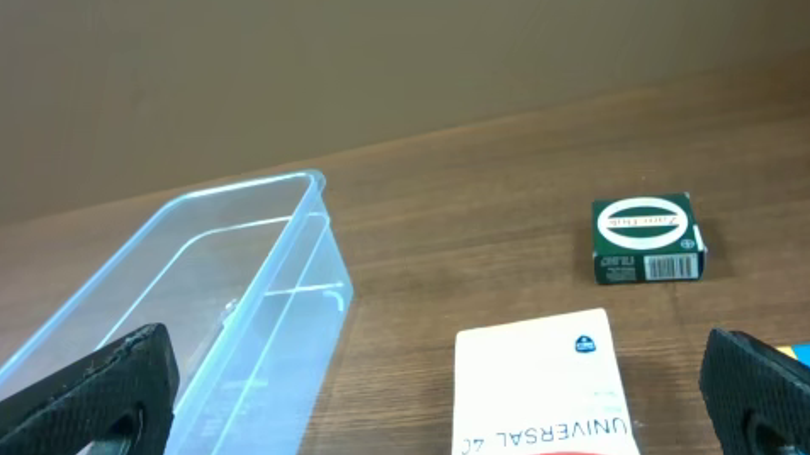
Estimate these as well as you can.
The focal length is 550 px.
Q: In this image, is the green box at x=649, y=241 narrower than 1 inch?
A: no
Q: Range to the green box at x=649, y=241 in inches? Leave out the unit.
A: 13.6
